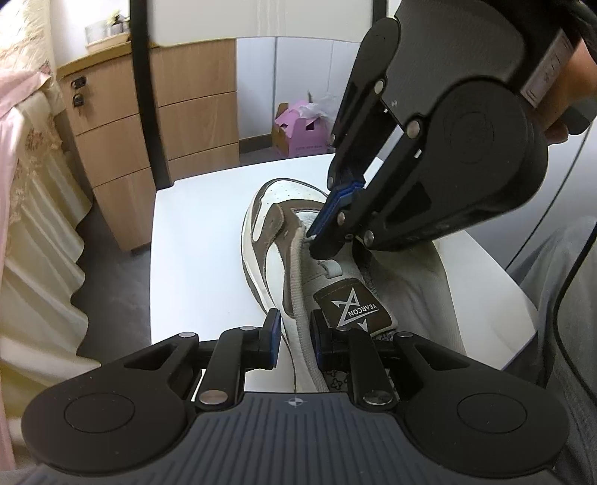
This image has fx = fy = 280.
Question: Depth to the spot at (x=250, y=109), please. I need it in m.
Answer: 1.08 m

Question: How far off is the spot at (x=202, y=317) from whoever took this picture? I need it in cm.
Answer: 21 cm

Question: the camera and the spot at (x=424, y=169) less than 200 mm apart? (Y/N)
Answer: Y

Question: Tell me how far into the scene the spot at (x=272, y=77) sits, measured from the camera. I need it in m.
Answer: 1.00 m

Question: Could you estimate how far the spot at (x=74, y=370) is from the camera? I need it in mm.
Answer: 293 mm

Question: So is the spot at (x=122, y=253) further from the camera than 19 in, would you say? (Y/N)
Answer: Y

